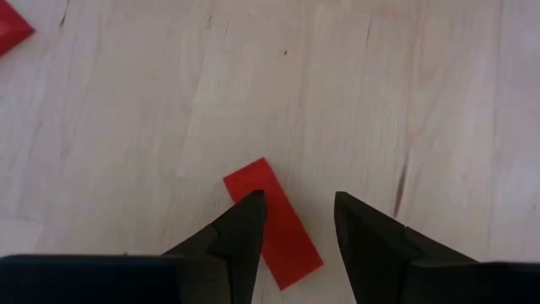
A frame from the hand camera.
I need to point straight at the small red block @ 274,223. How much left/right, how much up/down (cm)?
left 0.9, down 0.7

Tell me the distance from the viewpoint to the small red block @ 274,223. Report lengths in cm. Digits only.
10.7

